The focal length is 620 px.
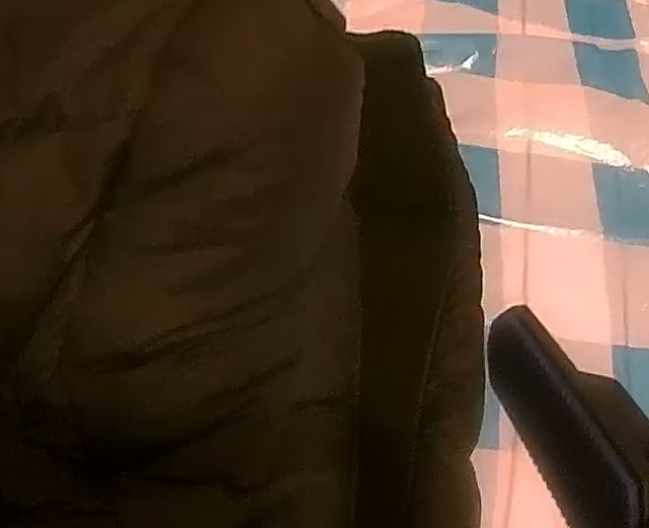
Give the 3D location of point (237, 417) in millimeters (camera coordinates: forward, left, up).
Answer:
(152, 20, -38)

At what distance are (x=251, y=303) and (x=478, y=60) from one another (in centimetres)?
30.0

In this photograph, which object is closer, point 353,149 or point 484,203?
point 353,149

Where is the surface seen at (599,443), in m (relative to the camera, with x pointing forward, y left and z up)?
(0.078, -0.038, -0.026)

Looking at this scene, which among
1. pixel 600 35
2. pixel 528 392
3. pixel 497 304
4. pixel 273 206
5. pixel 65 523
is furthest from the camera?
pixel 600 35

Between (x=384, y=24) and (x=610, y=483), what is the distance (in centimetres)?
38.4

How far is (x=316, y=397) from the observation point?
0.177 m

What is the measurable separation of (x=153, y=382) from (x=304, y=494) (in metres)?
0.051

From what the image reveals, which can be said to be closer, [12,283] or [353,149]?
[12,283]

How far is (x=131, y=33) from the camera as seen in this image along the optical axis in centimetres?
14.6

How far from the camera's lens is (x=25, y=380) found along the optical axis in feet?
0.453

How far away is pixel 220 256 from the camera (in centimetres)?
14.8

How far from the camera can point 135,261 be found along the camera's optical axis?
14.1cm

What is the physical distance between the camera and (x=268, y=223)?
0.505ft

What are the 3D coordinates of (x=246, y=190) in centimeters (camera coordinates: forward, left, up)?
(14.8, 1.9, 1.8)

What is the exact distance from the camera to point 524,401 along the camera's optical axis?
98mm

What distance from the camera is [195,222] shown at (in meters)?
0.144

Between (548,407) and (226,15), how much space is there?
0.121 metres

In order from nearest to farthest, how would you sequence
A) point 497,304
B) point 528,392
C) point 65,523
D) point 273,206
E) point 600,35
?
point 528,392, point 65,523, point 273,206, point 497,304, point 600,35

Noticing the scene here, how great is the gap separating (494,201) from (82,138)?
25.2 cm

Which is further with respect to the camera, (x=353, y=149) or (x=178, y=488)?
(x=353, y=149)

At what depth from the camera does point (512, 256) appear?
1.068 ft

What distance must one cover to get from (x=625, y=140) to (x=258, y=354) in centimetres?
31.5
